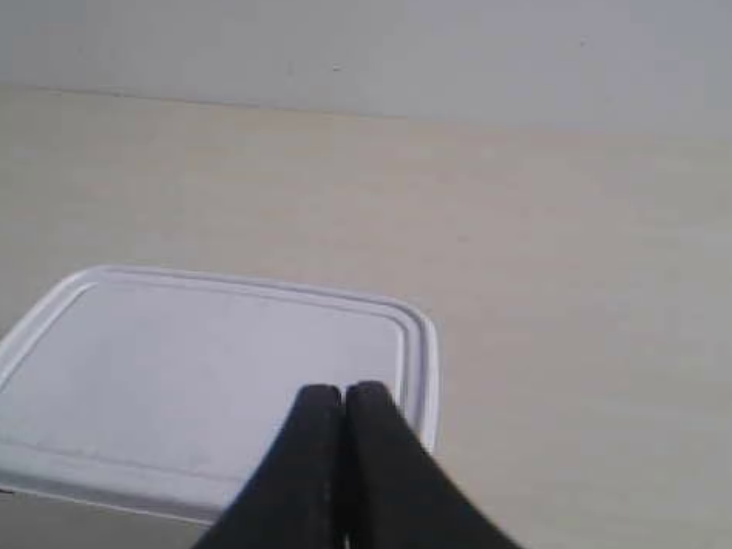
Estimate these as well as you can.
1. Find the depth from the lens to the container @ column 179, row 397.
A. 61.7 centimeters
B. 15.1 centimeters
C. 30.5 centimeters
C
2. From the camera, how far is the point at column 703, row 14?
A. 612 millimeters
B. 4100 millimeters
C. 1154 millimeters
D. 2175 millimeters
A
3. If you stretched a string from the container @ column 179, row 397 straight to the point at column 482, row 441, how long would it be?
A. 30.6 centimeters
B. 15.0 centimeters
B
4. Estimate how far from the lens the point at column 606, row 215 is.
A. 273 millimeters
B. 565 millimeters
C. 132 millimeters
B
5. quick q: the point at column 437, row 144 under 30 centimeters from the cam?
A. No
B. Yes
A
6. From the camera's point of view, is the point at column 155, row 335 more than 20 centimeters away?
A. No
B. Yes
B
